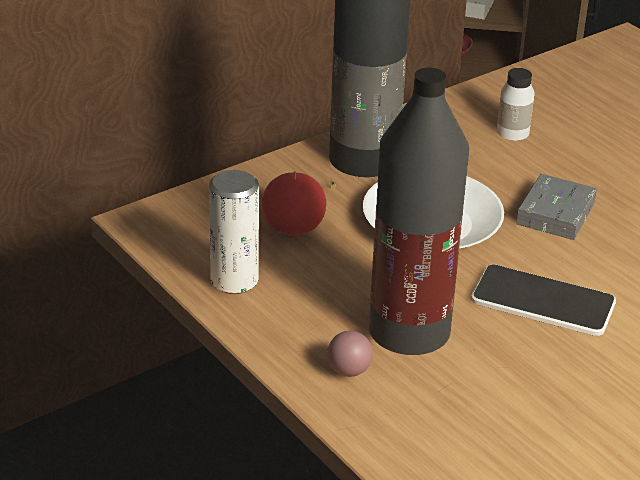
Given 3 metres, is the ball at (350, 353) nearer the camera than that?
Yes.
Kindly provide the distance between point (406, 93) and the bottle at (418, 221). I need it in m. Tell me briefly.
1.08 metres or so.
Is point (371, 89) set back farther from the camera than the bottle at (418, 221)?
Yes.
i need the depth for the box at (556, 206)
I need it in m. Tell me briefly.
The camera is 1.76 metres from the box at (556, 206).
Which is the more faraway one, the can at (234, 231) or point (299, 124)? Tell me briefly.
Point (299, 124) is deeper.
